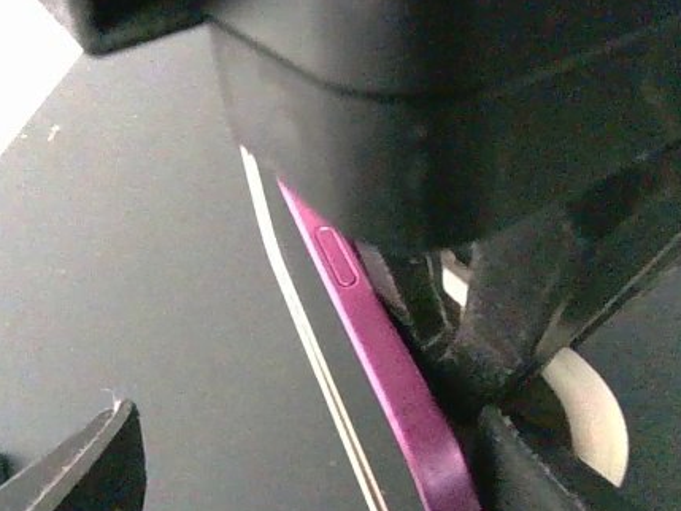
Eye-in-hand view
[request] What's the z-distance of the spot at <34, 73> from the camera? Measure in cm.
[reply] 49.1 cm
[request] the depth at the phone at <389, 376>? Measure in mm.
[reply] 94 mm
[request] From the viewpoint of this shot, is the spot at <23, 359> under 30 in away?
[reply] yes
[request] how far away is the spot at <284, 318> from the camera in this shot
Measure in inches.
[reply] 8.5 in
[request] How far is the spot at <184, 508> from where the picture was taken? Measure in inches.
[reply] 8.0 in
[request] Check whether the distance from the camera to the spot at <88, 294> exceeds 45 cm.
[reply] no
